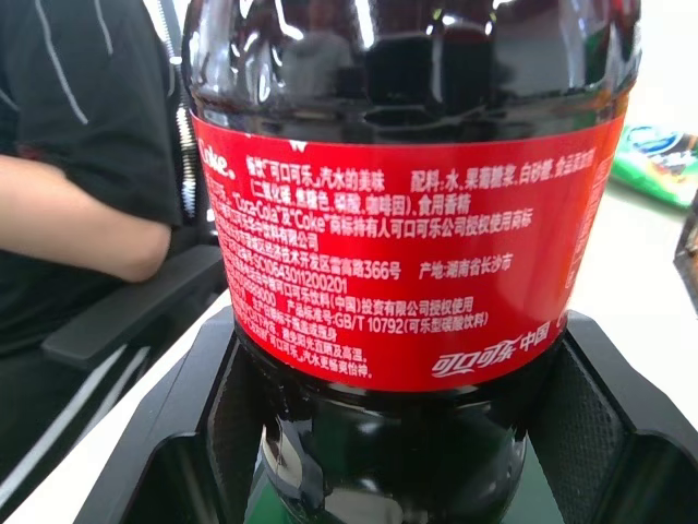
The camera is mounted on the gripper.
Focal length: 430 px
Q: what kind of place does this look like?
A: It looks like an indoor workspace with a white tabletop and someone sitting nearby.
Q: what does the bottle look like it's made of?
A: It looks like clear plastic.
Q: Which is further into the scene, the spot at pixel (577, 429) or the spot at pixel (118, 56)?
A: The spot at pixel (118, 56)
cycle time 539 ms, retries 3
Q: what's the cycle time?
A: The cycle time is 539 ms.
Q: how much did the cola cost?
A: Can't tell from the photo.
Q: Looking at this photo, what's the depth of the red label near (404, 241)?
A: 4.9 centimetres
